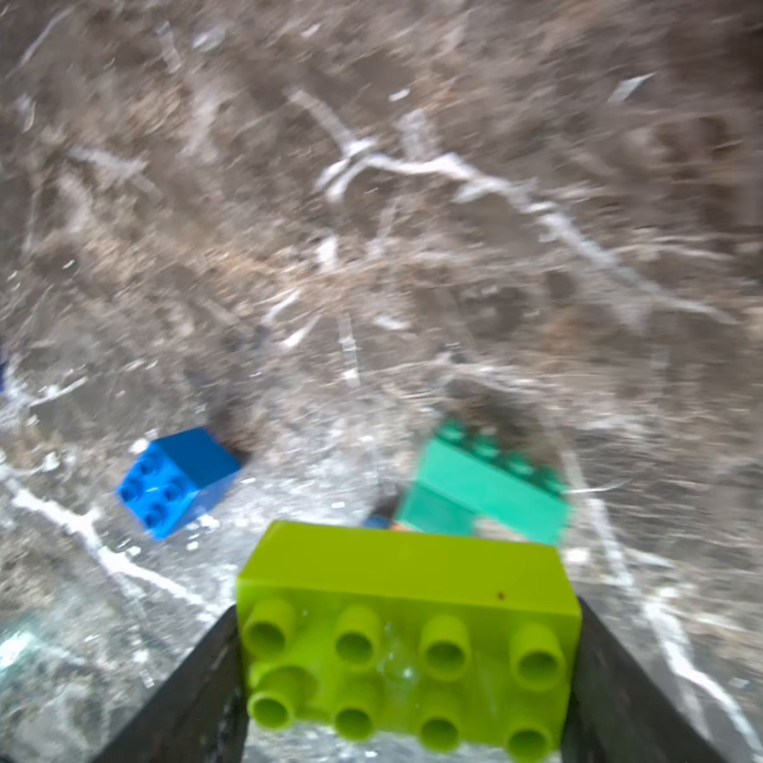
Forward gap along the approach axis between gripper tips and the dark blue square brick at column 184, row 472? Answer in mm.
96 millimetres
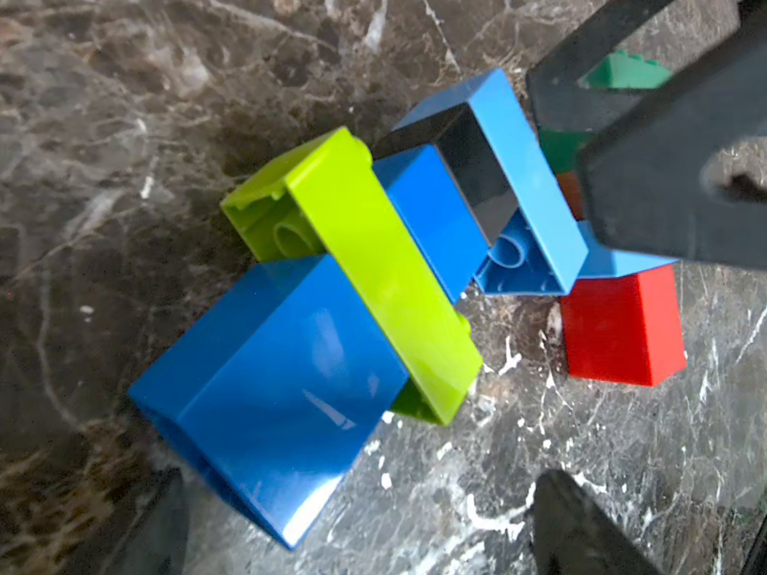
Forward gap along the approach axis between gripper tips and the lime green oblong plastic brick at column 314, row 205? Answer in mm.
23 millimetres
